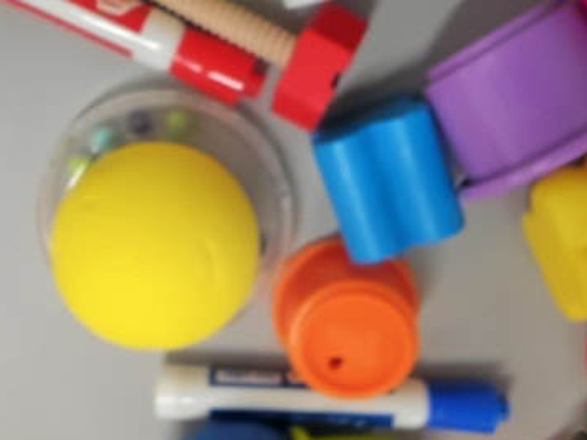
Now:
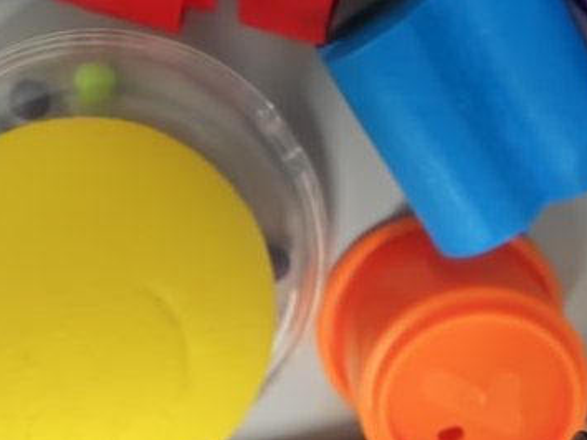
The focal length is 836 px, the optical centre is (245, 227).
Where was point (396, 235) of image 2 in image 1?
[328, 246]
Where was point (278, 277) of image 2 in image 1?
[261, 253]
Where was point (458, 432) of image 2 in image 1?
[340, 360]
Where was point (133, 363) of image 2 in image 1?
[186, 277]
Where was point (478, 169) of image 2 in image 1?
[379, 219]
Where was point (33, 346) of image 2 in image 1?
[140, 258]
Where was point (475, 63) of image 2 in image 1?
[388, 163]
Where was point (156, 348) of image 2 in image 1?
[198, 272]
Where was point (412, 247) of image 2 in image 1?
[336, 254]
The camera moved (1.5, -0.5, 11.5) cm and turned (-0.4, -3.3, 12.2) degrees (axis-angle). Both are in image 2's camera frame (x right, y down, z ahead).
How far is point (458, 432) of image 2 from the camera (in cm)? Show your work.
Same point in image 1: (340, 360)
Lens distortion: small
With the camera's turn undone = (340, 360) rotated by (0.4, 3.3, -12.2) degrees = (414, 327)
Shift in y = 327 − 432 = -105 px
Pixels from centre = 327 − 227 = 100 px
Depth = (focal length × move down − pixels from centre × move ahead) ÷ shift = (836 × (-0.5) − 100 × 11.5) ÷ (-105) = (-418 − 1150) ÷ (-105) = -1568 ÷ (-105) = 14.9 cm
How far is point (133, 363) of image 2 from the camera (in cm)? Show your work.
Same point in image 1: (186, 277)
Lens distortion: small
With the camera's turn undone = (186, 277) rotated by (0.4, 3.3, -12.2) degrees = (245, 277)
Shift in x = 245 − 133 = 112 px
Pixels from centre = 245 − 245 = 0 px
Depth = (focal length × move right − pixels from centre × move ahead) ÷ shift = (836 × 1.5 − 0 × 11.5) ÷ 112 = (1254 − 0) ÷ 112 = 1254 ÷ 112 = 11.2 cm
